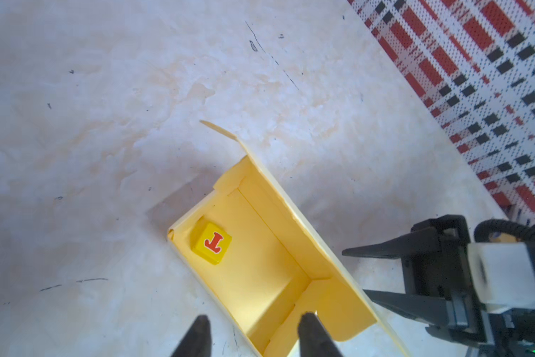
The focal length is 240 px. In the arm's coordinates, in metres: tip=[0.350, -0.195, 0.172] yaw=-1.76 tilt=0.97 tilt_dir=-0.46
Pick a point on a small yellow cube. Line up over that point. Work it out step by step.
Small yellow cube: pixel (211, 244)
Going straight down, the gripper lands at: (189, 323)
Error right in the picture ≈ 0.011 m
Error up in the picture ≈ 0.067 m
Picture right, in the arm's axes = (cos(yaw), sin(yaw)) = (cos(-1.76), sin(-1.76)) = (-0.188, -0.982)
Picture up, in the arm's axes = (-sin(yaw), cos(yaw)) = (0.982, -0.188)
Move = error right · picture right + error up · picture up = 0.011 · (-0.188, -0.982) + 0.067 · (0.982, -0.188) = (0.064, -0.023) m
Goal = tip + move = (0.350, -0.195) + (0.064, -0.023) = (0.414, -0.218) m
Distance to move = √(0.064² + (-0.023)²) = 0.068 m
Lined up already (within 0.02 m)? 0.068 ≥ 0.02, so no
